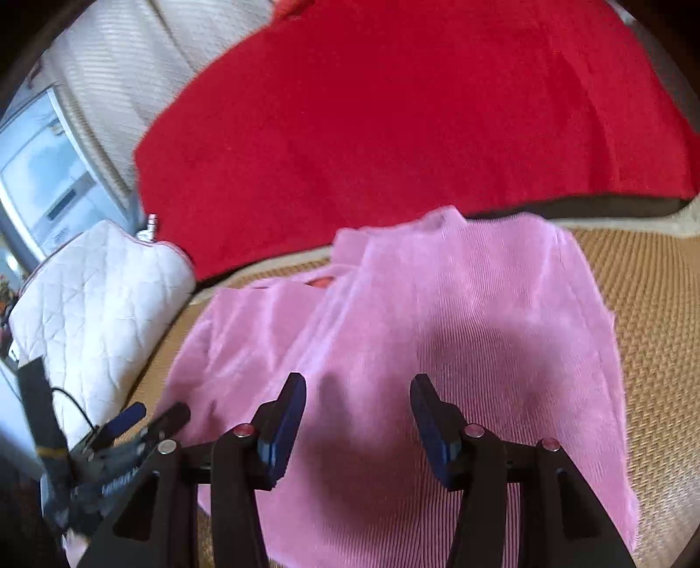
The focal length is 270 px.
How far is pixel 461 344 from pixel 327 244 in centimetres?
29.4

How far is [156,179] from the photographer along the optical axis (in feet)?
1.65

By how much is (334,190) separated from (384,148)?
9.4 cm

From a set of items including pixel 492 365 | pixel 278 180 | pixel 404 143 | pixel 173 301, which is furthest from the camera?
pixel 173 301

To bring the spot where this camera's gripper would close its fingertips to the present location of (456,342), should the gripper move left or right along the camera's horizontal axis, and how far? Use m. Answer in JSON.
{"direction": "right", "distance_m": 0.056}

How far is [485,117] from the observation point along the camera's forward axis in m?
0.24

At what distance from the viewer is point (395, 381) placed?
14.2 centimetres

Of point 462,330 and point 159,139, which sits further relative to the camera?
point 159,139

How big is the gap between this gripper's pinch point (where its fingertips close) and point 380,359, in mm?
27

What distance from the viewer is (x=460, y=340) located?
0.15 meters

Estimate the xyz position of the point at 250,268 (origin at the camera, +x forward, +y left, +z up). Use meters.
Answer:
(0.451, 0.186, 0.068)

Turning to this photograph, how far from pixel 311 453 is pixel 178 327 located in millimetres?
447

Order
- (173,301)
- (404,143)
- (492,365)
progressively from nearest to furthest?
(492,365) < (404,143) < (173,301)

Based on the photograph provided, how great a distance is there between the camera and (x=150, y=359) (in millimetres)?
428

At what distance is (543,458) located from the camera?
0.06m

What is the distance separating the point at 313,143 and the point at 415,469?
40.8cm

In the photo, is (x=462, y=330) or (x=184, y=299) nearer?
(x=462, y=330)

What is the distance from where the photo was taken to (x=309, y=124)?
336 mm

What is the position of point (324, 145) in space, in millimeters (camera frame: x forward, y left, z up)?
(341, 45, 236)

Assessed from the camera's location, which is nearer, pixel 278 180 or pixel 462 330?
pixel 462 330

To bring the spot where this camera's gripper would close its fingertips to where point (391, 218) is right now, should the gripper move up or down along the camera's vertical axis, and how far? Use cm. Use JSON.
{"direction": "up", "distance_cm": 15.4}

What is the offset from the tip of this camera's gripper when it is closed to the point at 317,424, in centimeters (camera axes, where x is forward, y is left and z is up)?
(0.8, 2.2, -2.8)

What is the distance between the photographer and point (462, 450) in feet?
0.23

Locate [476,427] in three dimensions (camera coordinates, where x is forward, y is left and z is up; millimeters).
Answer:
(76, -39, -39)

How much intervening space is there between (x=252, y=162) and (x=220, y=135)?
0.392 ft

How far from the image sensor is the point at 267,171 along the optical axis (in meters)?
0.39

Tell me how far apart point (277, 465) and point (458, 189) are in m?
0.33
